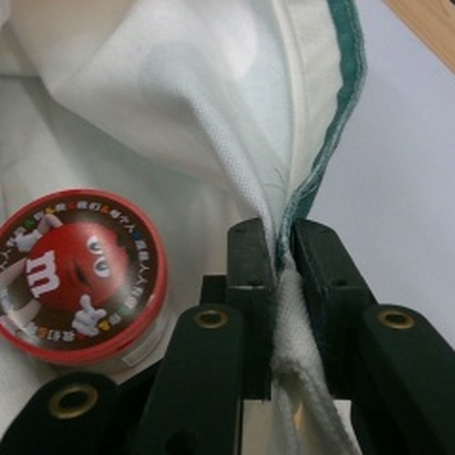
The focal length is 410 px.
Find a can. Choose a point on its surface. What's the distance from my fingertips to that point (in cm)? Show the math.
Where the fingertips would meet: pixel (274, 258), depth ≈ 11.2 cm
Can: pixel (72, 270), depth ≈ 14.4 cm
Forward = object depth - fingertip depth = 14.4 - 11.2 = 3.2 cm
Right of the fingertips ≈ -6.8 cm
Down from the fingertips ≈ 0.6 cm
Straight-line distance = √(forward² + right² + down²) = √(3.2² + (-6.8)² + 0.6²) = 7.5 cm
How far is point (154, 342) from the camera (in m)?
0.186
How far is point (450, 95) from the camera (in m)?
0.313
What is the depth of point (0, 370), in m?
0.155
